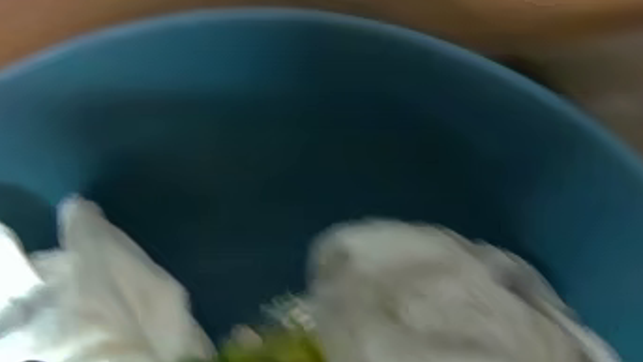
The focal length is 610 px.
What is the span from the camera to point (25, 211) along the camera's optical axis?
5.43 inches

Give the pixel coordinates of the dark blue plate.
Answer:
(280, 126)

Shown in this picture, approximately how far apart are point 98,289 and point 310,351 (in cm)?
4.6

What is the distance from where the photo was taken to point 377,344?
0.109 metres

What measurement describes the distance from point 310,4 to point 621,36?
0.085 metres

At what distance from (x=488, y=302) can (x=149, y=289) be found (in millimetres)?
68

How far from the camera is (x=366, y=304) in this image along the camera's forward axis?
0.113m

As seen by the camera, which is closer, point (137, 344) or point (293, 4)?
point (137, 344)

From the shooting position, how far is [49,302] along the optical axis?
123mm

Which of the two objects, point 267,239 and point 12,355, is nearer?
point 12,355

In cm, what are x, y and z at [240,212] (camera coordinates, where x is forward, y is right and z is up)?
(15.5, -2.1, -0.8)

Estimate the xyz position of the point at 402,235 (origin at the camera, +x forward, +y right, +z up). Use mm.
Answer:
(120, 16, -11)

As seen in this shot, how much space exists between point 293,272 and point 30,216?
0.064 metres

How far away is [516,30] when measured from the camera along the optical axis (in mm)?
168

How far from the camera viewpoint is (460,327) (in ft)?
0.368

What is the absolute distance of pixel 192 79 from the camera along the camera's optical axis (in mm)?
128

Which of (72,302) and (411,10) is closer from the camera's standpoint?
(72,302)

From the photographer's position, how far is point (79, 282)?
12.4 cm
